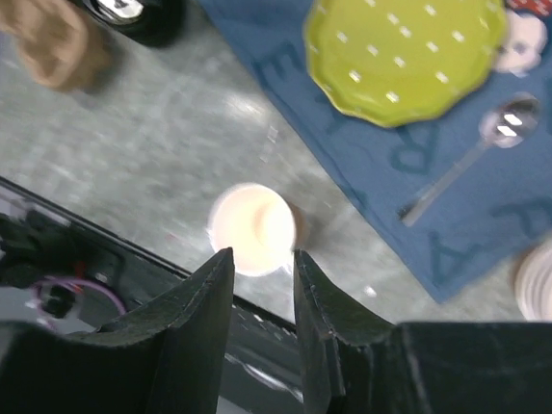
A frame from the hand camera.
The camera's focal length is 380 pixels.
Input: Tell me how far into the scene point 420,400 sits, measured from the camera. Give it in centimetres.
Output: 3.1
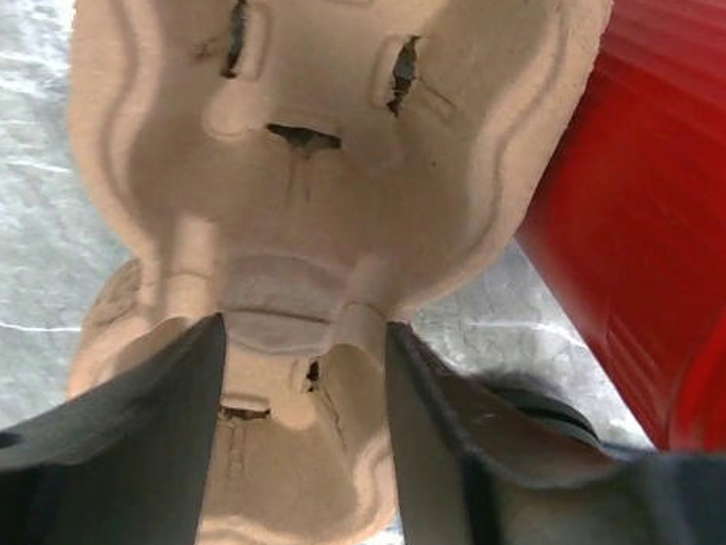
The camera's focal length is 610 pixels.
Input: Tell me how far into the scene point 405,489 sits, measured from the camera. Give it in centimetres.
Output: 11.3
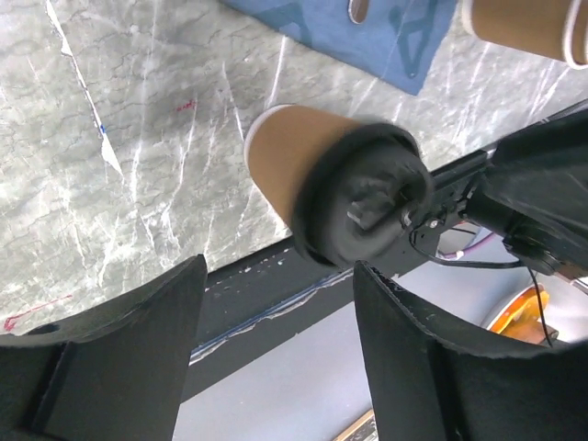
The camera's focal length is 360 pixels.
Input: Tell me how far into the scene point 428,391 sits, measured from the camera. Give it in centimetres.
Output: 6.6
